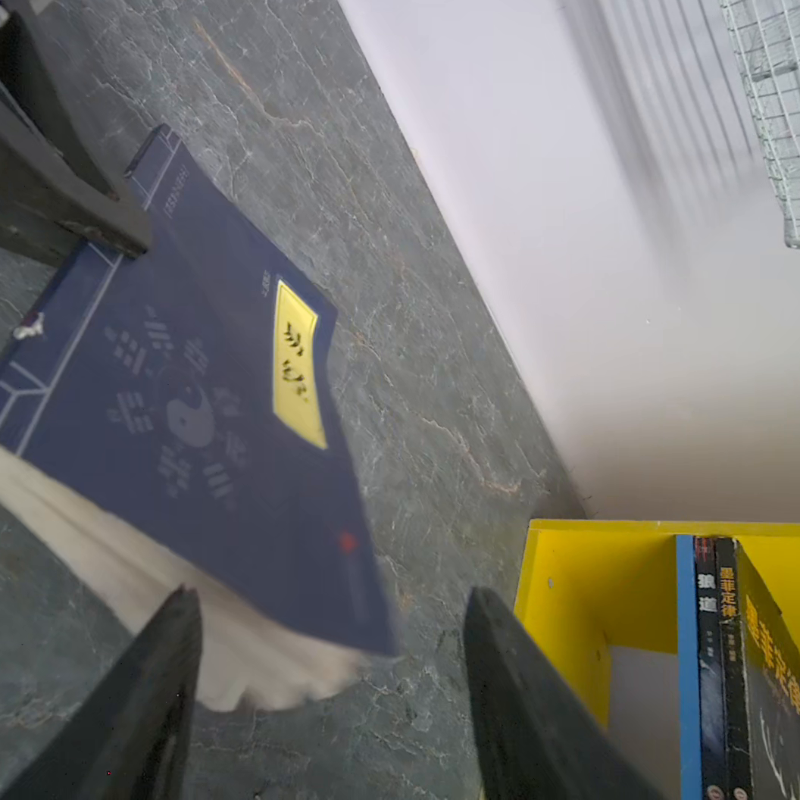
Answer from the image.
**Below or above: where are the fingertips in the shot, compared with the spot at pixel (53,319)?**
below

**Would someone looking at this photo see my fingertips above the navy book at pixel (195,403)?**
no

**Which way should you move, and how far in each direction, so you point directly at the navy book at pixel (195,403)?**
3.8 centimetres to the left; 0.0 centimetres up

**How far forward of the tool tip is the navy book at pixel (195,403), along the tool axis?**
6.5 centimetres

